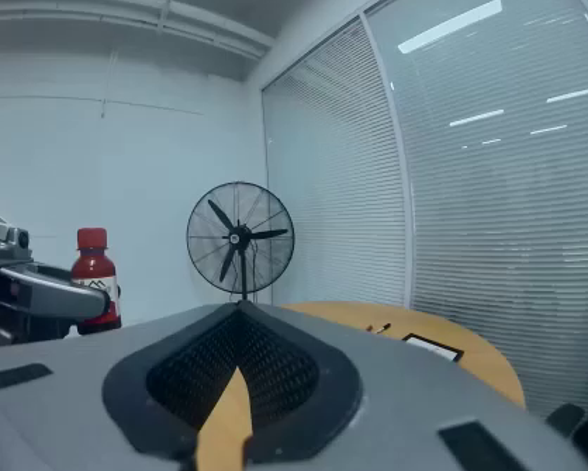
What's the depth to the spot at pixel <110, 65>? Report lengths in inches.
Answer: 38.1
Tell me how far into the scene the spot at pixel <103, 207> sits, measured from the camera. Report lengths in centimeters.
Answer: 111.1
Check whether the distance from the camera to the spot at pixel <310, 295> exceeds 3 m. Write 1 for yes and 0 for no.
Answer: 0
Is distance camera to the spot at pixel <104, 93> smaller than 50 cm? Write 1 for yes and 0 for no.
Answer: 0
